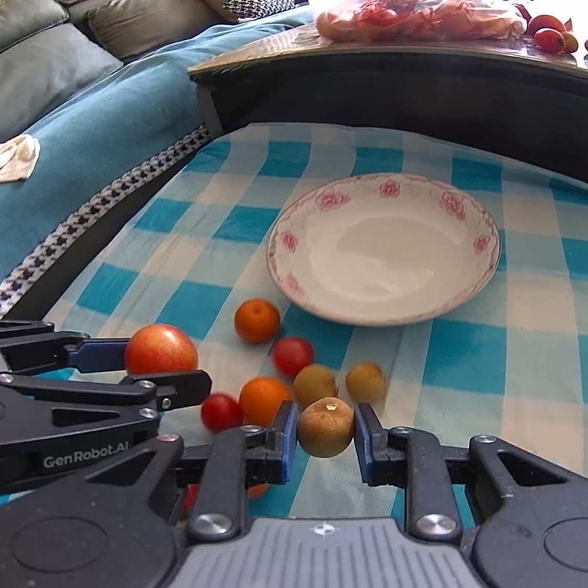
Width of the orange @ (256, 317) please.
Best guess: 3.4 centimeters.
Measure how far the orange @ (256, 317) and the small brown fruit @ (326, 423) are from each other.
It comes to 15.8 centimeters.
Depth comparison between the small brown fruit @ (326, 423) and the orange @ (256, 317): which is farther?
The orange is farther.
